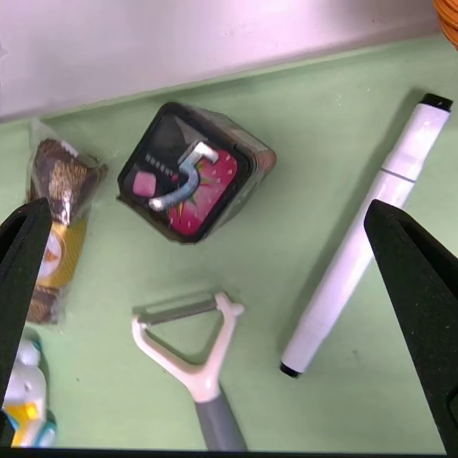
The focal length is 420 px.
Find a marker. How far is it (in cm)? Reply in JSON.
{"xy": [397, 175], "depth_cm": 18.4}
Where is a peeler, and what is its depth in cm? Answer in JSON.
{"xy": [196, 376], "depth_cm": 24.3}
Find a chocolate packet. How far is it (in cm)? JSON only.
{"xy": [67, 173], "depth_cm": 22.8}
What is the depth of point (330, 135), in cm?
20.9
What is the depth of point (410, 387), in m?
0.216
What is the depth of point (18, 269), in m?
0.103
